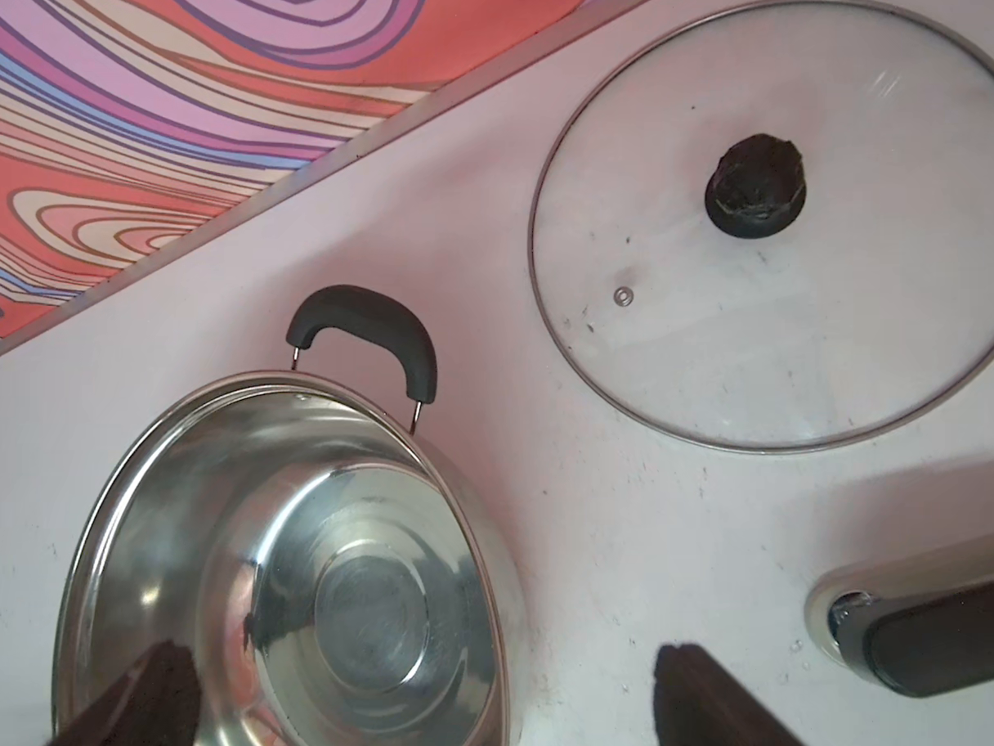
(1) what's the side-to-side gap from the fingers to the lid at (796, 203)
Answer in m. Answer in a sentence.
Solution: Measured left/right from the fingertips, the lid at (796, 203) sits 0.176 meters right.
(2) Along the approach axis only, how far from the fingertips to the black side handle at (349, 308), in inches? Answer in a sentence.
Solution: The remaining forward travel before the fingers are even with the black side handle at (349, 308) is 7.2 inches.
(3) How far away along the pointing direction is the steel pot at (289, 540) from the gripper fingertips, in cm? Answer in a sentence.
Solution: The axial distance from the jaws to the steel pot at (289, 540) is 23.2 centimeters.
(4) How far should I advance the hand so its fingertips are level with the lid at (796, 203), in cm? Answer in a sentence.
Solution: The approach-axis offset between the TCP and the lid at (796, 203) is 21.7 centimeters.
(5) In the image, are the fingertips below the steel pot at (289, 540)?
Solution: Yes.
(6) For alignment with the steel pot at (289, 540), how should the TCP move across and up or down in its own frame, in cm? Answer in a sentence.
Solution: The alignment correction needed for the steel pot at (289, 540) in the end effector's frame is 10.8 centimeters left and 18.9 centimeters down.
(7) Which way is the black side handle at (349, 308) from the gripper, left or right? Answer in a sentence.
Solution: For alignment with the black side handle at (349, 308), the direction of travel is left.
